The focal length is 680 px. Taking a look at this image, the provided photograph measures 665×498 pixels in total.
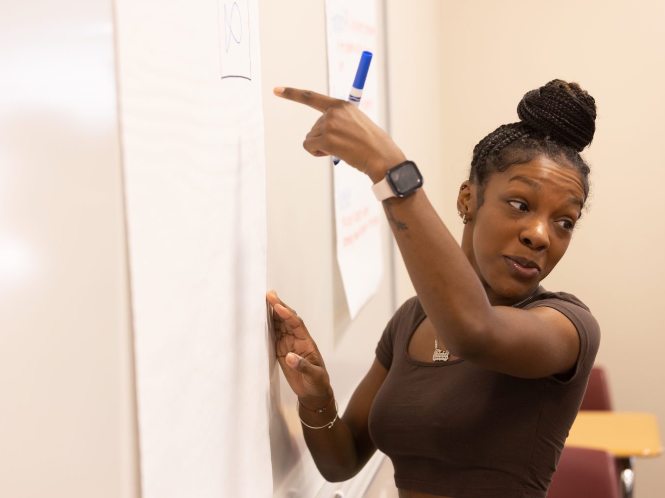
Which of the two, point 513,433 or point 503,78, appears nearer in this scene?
point 513,433

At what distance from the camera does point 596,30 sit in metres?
3.01

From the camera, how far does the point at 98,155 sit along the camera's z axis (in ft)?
1.78

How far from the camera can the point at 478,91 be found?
10.5 feet

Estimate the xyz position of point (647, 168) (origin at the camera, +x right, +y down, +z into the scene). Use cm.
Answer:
(138, -35, 300)

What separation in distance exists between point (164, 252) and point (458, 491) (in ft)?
2.11

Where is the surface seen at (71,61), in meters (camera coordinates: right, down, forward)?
(-0.20, -0.14, 0.50)

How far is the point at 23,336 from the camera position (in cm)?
46

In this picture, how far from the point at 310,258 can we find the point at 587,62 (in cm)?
234

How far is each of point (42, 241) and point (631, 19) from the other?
308 centimetres

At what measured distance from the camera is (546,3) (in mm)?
3073

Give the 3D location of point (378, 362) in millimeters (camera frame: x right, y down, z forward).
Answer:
(87, 216, 1288)

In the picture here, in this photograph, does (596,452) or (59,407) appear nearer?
(59,407)

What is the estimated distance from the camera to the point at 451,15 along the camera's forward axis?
127 inches

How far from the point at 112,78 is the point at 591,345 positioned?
0.72 metres

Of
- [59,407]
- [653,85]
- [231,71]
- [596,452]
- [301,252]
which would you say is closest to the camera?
[59,407]

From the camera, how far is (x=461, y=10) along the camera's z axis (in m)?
3.21

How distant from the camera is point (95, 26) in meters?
0.54

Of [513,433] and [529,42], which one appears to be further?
[529,42]

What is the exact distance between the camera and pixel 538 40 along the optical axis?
122 inches

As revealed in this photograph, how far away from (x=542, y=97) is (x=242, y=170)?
48 centimetres

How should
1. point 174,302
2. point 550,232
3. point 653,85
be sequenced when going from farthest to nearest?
point 653,85, point 550,232, point 174,302

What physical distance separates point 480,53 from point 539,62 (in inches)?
10.7
